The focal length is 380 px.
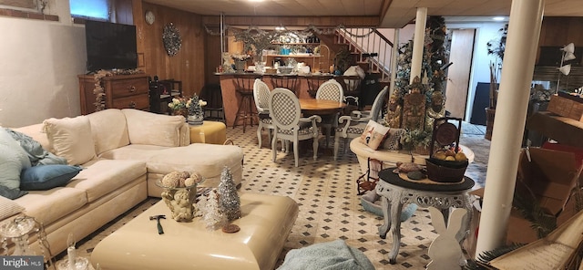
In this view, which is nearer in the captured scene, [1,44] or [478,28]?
[1,44]

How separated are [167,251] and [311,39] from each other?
8.16 m

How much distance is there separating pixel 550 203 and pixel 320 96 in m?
5.20

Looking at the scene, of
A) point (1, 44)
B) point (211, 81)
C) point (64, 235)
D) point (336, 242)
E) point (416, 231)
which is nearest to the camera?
point (336, 242)

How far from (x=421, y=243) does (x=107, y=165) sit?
2753mm

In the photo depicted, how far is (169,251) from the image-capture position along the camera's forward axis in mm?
2176

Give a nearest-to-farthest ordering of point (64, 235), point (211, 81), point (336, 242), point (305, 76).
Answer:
point (336, 242)
point (64, 235)
point (305, 76)
point (211, 81)

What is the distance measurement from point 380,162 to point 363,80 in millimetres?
4267

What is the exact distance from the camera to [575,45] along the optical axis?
700cm

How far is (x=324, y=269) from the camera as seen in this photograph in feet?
4.23

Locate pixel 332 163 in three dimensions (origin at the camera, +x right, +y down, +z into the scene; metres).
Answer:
(0.56, 0.40, 5.23)

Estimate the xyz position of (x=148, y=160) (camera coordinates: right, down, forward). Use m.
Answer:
(-1.38, 0.25, 3.64)

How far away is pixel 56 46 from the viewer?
4684mm

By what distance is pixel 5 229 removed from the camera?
1.43 meters

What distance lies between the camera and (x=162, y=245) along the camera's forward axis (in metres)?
2.21

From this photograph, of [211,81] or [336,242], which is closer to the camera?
[336,242]

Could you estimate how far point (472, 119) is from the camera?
8.57m

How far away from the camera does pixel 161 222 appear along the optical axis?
2.48 m

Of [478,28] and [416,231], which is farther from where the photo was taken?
[478,28]

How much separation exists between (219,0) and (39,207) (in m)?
4.30

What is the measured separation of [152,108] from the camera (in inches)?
240

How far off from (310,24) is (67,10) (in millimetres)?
4474

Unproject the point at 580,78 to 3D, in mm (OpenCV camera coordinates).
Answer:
(5282, -1023, 6930)
